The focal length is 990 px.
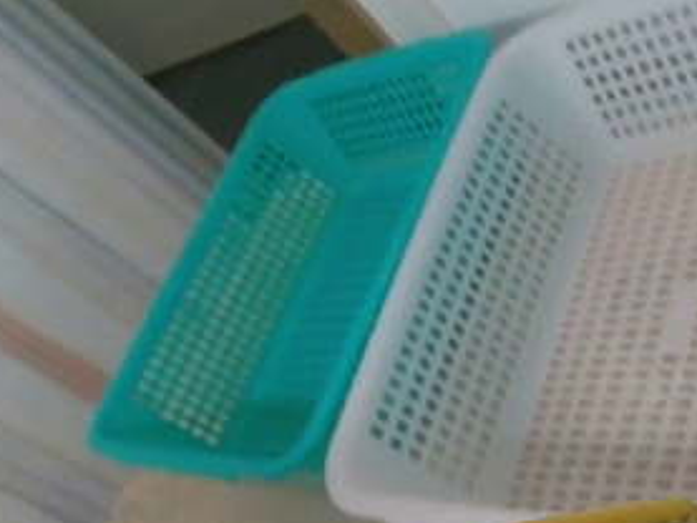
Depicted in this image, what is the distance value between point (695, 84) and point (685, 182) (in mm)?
61

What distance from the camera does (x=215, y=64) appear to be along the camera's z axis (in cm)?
366.0

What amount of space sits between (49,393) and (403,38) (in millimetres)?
450

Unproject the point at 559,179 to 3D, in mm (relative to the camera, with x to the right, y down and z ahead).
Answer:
(143, -55, 667)

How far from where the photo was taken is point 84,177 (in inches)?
37.70

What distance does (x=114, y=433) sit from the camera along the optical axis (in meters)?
0.736

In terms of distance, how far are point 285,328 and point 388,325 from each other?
268mm

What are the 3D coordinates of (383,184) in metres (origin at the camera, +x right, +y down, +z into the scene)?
(0.032, -0.065, 0.860)

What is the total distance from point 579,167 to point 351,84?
0.718 ft

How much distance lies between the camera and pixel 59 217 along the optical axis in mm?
937

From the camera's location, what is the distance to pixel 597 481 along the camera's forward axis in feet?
1.747

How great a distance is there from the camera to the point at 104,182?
0.969 m

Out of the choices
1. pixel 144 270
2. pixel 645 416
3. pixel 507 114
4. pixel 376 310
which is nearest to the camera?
pixel 645 416

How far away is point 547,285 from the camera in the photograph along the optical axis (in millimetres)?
637

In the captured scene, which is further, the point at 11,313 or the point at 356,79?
the point at 11,313

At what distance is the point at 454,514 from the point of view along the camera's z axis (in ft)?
1.499

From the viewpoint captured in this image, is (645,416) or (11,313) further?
(11,313)

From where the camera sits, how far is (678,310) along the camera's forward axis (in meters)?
0.564

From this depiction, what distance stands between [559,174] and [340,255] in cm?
23.5

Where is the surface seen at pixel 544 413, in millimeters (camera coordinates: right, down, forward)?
(119, 92, 588)

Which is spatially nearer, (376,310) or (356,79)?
(376,310)

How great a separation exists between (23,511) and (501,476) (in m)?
0.498

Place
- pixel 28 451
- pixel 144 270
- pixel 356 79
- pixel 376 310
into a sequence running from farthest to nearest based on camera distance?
pixel 144 270
pixel 28 451
pixel 356 79
pixel 376 310
